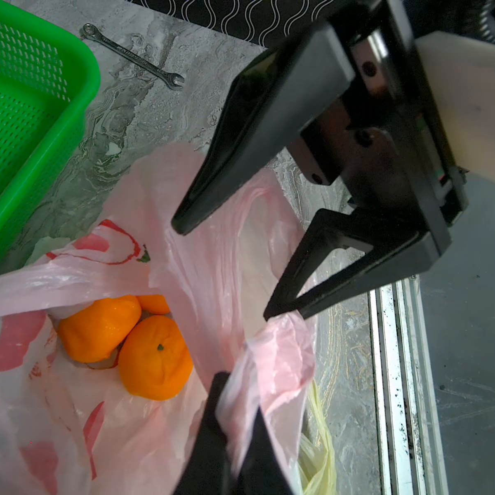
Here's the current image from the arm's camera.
Relative to the gripper, the green perforated plastic basket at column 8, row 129 is on the left.
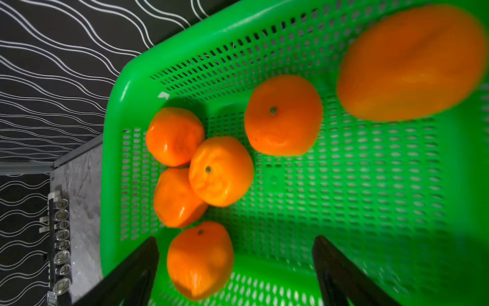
Relative to the gripper, the orange at column 284, row 110 is on the right.
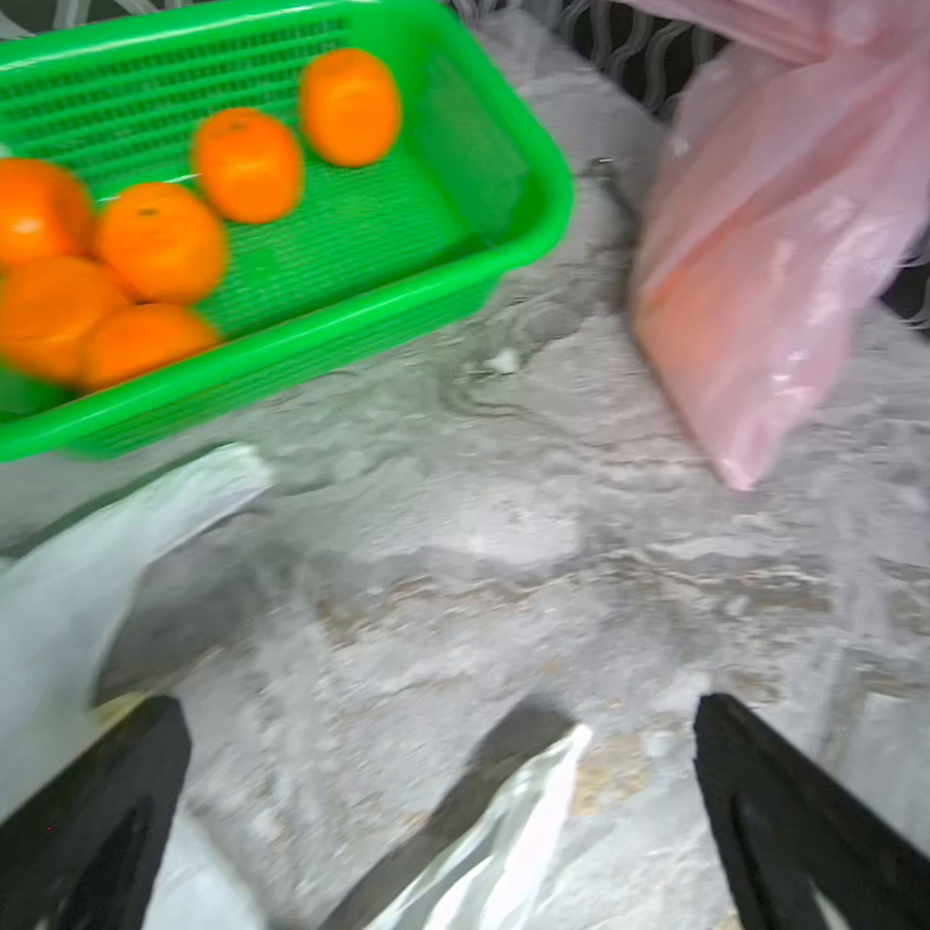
Relative to the gripper, the pink fruit-printed bag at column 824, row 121 is on the right.
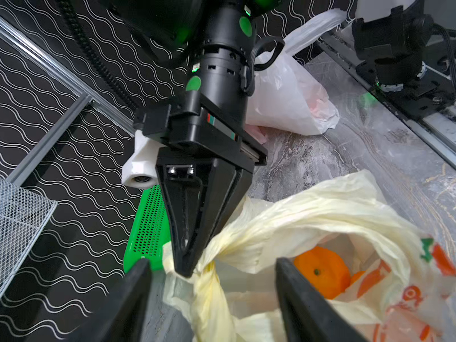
Relative to the gripper, the white plastic bag at column 290, row 103 is on the right.
